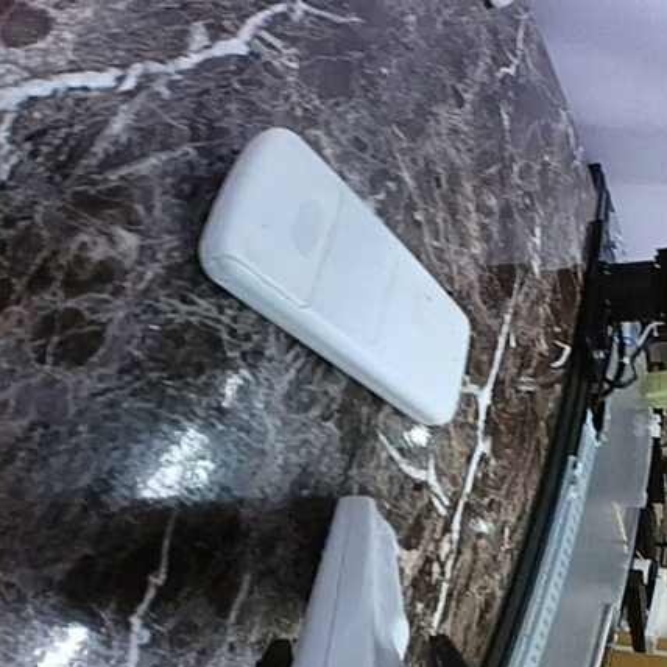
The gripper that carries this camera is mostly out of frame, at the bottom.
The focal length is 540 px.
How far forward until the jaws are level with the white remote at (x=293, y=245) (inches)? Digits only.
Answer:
3.6
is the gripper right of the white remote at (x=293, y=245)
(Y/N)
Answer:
Y
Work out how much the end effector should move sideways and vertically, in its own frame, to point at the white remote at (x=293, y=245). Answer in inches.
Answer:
0.7 to the left, then 2.4 up
